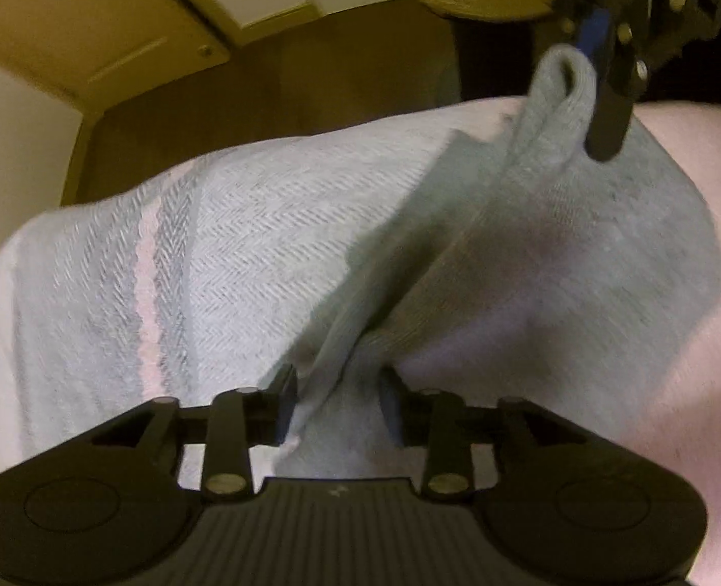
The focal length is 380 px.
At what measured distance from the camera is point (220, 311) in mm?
252

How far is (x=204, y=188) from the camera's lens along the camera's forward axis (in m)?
0.27

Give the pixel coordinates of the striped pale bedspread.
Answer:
(226, 265)

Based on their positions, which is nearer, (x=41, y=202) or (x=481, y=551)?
(x=481, y=551)

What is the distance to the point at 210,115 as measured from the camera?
1.19 metres

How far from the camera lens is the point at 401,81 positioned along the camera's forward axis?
978 millimetres

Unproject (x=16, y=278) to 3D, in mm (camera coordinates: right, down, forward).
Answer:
(-480, -19, 368)

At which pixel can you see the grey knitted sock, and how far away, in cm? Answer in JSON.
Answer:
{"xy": [542, 245], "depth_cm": 16.3}

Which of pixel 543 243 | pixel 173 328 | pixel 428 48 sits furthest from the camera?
pixel 428 48

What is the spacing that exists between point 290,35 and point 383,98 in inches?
20.20

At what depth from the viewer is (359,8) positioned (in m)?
1.06

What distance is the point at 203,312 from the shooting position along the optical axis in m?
0.26

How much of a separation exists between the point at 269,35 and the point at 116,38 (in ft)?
2.01

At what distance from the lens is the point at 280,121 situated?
3.570 feet

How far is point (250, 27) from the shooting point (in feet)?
3.65

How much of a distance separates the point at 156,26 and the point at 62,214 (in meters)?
1.12

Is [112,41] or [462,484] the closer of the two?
[462,484]

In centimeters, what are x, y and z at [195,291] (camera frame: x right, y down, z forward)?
(-12.1, -0.1, 26.2)

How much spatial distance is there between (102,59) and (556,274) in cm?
170.4
